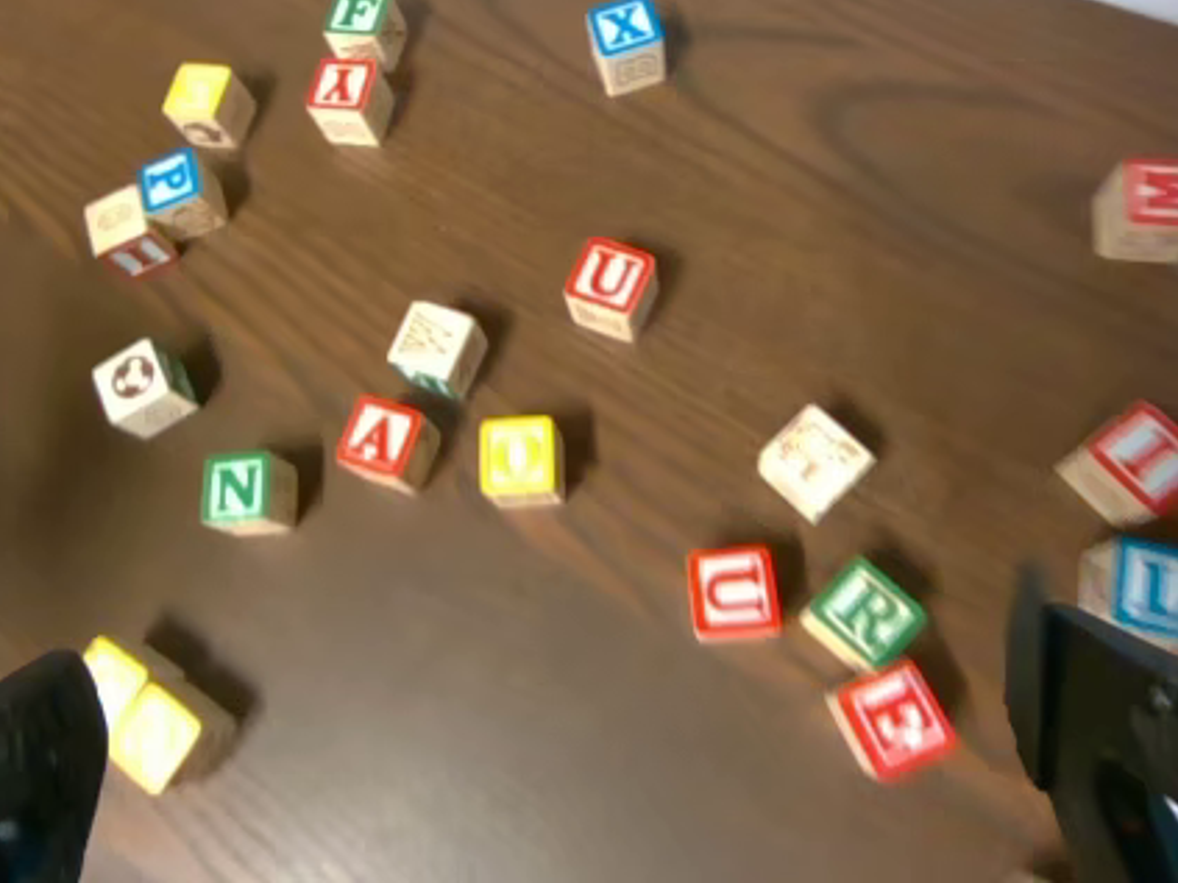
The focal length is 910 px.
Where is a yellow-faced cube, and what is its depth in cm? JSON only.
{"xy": [522, 438], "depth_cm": 36.2}
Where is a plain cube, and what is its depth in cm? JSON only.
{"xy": [441, 341], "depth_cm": 38.3}
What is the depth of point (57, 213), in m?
0.485
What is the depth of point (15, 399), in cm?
44.9
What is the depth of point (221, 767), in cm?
37.0
